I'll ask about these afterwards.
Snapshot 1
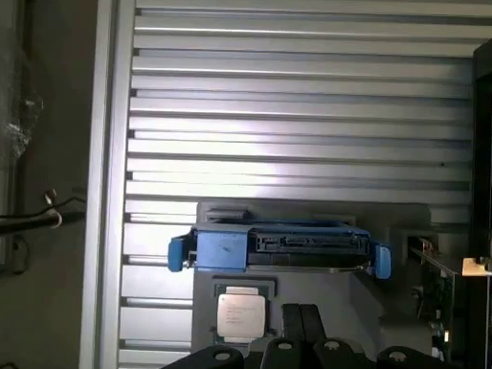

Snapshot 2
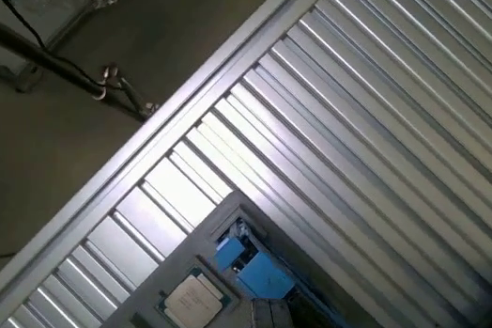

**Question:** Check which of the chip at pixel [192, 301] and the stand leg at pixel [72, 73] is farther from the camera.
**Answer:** the stand leg

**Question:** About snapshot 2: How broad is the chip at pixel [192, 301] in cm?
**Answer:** 4.8 cm

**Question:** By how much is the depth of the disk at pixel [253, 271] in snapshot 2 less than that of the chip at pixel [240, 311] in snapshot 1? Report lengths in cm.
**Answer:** 13.5 cm

